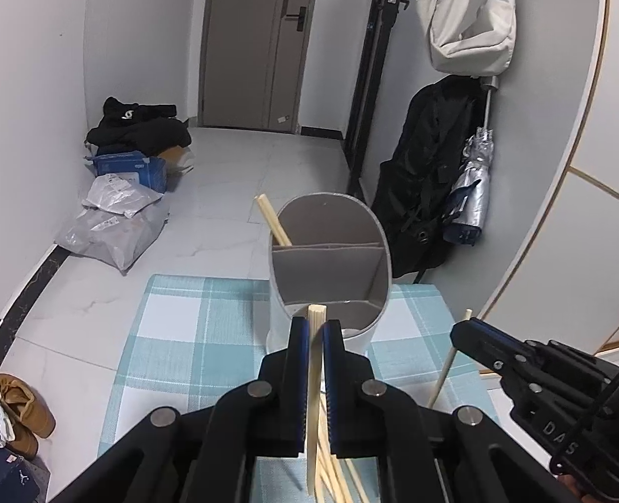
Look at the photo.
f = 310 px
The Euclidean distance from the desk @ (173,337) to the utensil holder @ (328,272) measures 0.207 m.
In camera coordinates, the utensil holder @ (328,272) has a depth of 0.296 m.
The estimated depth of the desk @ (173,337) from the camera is 0.340 m.
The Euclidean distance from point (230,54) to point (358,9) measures 1.080 m.
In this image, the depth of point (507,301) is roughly 0.500 m.
